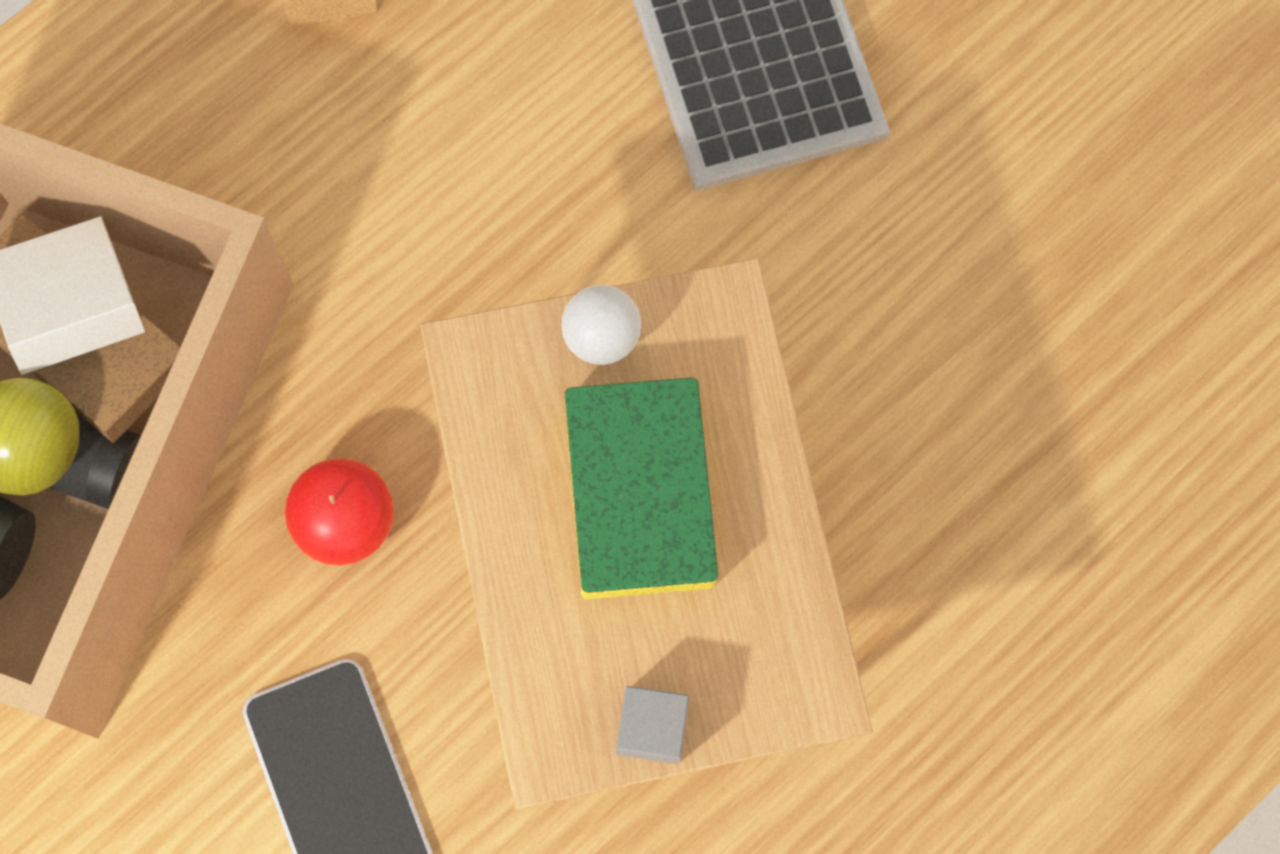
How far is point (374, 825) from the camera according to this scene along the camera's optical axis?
1141 millimetres

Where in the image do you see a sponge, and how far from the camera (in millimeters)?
(640,488), 1031 millimeters

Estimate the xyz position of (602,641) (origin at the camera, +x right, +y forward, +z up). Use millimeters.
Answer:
(-20, 1037, -113)

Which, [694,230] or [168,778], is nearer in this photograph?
[168,778]

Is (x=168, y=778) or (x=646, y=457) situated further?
(x=168, y=778)

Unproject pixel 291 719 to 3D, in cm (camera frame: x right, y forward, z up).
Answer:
(-20.5, 115.4, -17.2)

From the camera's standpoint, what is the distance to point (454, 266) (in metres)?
1.24

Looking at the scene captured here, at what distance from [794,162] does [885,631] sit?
0.30 metres

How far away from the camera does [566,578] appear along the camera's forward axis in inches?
41.12

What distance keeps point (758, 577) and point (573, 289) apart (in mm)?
271

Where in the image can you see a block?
[652, 725]

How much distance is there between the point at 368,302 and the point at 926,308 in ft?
1.15

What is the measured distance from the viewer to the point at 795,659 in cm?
103.7

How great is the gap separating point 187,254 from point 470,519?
0.28 meters

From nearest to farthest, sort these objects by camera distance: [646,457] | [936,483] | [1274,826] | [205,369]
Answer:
[646,457] < [205,369] < [936,483] < [1274,826]

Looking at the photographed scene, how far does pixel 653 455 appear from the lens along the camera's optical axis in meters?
1.03

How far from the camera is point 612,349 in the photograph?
1042mm

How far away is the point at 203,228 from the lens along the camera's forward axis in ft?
3.70

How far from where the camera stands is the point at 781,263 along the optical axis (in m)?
1.24
